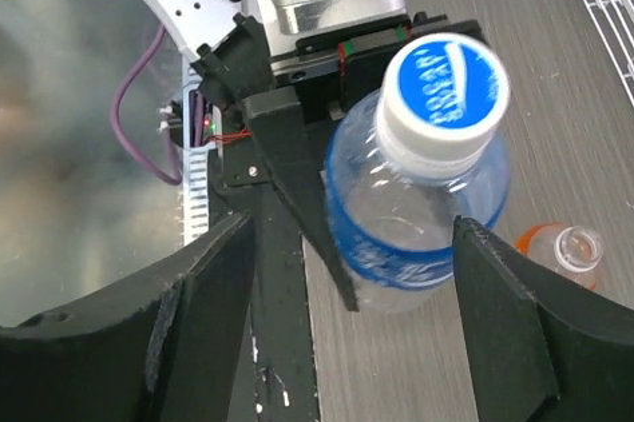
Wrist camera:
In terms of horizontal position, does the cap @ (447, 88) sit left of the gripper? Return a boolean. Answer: False
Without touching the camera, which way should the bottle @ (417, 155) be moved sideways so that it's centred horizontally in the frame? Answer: left
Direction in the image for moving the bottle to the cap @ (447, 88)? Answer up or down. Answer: up
